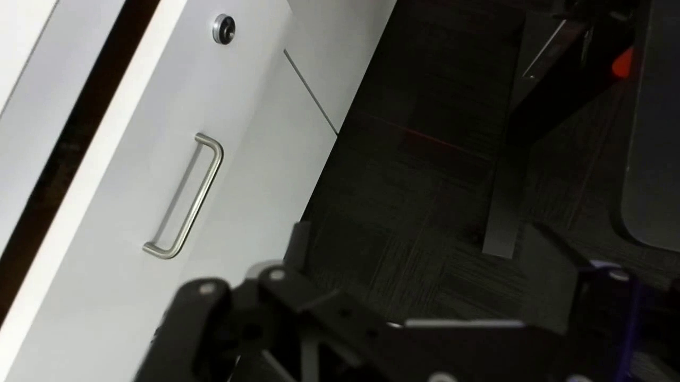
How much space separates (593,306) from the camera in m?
0.094

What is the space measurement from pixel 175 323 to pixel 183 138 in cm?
25.5

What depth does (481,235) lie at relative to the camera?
1055 mm

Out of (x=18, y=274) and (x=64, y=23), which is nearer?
(x=64, y=23)

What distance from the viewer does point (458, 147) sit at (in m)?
1.103

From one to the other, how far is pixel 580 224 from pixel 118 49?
3.734 feet

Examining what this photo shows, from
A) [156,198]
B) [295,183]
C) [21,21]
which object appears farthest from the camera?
[295,183]

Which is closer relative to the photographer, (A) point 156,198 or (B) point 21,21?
(B) point 21,21

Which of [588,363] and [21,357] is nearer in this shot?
[588,363]

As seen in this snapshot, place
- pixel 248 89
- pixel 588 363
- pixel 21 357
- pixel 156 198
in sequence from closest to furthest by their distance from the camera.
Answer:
1. pixel 588 363
2. pixel 21 357
3. pixel 156 198
4. pixel 248 89

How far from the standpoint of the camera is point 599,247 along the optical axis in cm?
104.6

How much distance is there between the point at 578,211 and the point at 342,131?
689mm

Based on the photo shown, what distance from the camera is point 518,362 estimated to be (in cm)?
8.4

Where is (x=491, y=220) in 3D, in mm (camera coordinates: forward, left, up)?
(991, -375, -72)

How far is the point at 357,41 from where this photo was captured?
0.937 metres

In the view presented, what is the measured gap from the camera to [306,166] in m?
0.924

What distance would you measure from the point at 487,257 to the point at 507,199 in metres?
0.171

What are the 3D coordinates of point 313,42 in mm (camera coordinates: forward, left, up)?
(671, 51, 258)

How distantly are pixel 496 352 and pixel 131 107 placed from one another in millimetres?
263

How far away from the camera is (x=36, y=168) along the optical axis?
0.241m

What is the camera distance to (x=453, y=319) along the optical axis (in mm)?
1052

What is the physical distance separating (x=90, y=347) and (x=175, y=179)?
0.148 meters

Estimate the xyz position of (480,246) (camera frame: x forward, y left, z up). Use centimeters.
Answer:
(101.3, -35.6, -14.0)
